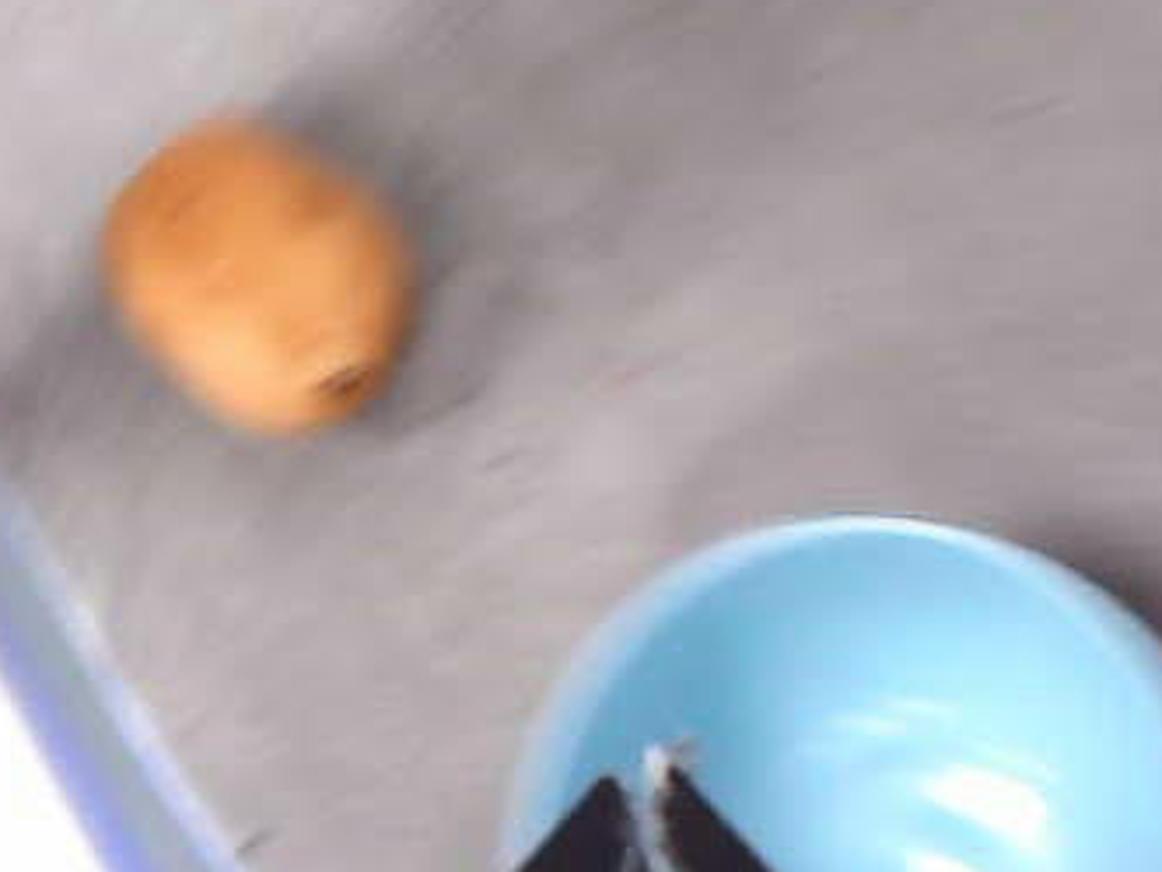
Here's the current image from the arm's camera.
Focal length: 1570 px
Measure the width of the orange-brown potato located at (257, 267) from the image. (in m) 0.079 m
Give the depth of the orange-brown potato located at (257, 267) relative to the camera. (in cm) The orange-brown potato located at (257, 267) sits about 36.7 cm away.
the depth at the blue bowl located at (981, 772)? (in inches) I'd say 12.3 in.
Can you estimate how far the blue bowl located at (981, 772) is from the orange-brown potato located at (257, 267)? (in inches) It's about 7.8 in.
